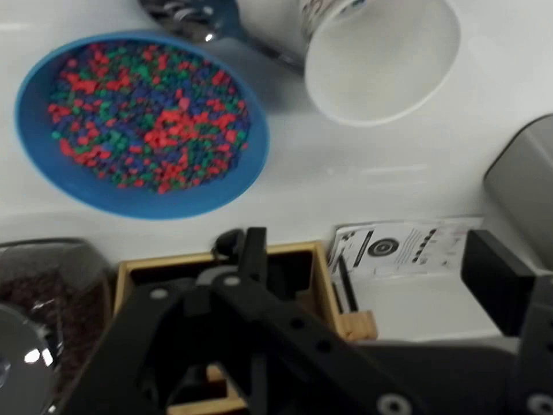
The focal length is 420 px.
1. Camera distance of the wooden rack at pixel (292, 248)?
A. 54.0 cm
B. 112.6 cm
A.
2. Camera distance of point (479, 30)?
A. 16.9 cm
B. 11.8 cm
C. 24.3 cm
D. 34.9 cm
D.
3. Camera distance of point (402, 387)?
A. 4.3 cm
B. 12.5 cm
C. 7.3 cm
C.
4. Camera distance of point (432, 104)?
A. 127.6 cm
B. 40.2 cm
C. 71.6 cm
B.
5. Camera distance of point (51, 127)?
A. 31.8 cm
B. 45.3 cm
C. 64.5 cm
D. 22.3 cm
A.
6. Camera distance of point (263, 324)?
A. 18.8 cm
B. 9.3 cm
B.
